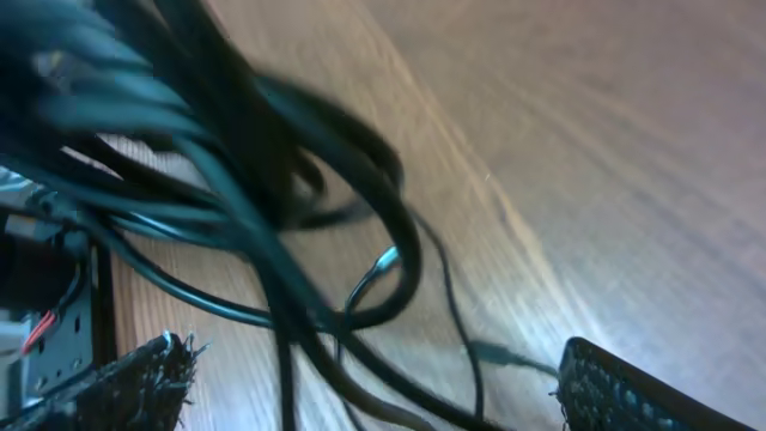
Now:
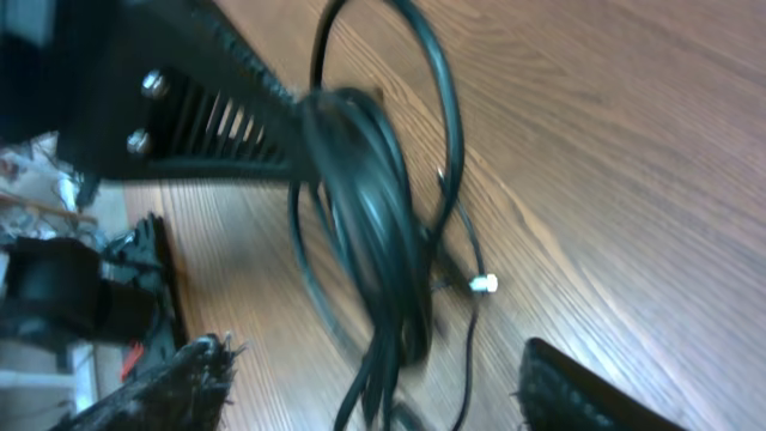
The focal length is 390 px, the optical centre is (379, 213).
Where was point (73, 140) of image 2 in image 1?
moved
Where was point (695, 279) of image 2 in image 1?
[698, 310]
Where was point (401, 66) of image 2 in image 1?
[391, 25]
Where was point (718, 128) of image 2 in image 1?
[748, 134]
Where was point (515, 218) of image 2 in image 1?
[497, 214]
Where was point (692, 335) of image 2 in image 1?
[686, 376]
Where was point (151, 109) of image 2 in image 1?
moved
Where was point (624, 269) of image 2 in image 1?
[615, 289]
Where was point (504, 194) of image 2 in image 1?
[488, 185]
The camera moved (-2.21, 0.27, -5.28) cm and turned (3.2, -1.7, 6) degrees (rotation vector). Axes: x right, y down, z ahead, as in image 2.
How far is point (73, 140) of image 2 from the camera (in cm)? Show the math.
Match in image 1: it moved, so can't triangulate
Depth by eye ≈ 12.1 cm
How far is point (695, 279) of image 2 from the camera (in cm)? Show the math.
Match in image 1: (698, 310)
Lens distortion: small
Corrected for the turn = (698, 310) rotated by (-3.2, 1.7, -6) degrees = (732, 300)
Parallax in x = 732 - 695 = 37 px
Pixels from centre = 732 - 379 = 353 px
Depth = (focal length * move right - pixels from centre * move ahead) / parallax = (390 * (-2.21) - 353 * (-5.28)) / 37 = (-861.9 - (-1863.84)) / 37 = 1001.94 / 37 = 27.1 cm
